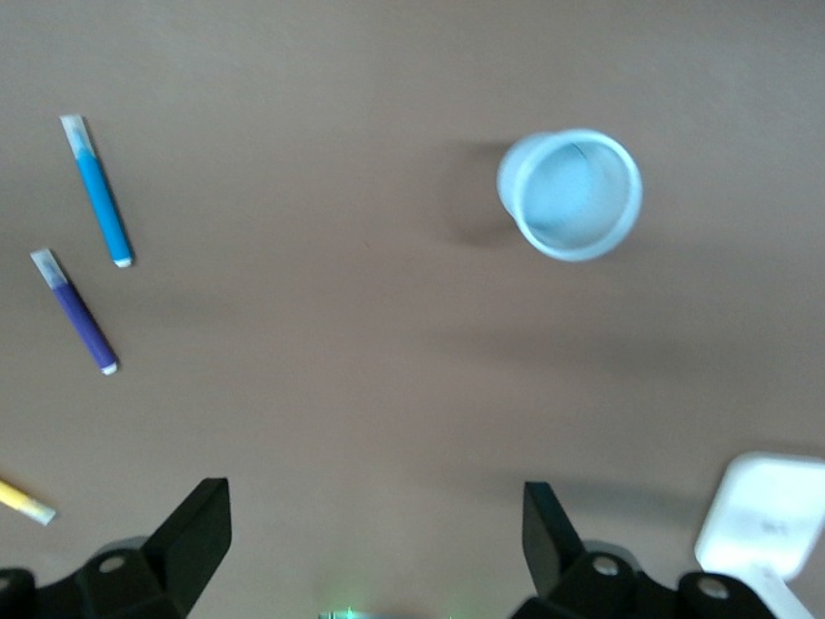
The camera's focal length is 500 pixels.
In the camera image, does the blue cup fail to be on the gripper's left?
Yes
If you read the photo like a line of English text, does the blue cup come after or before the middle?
After
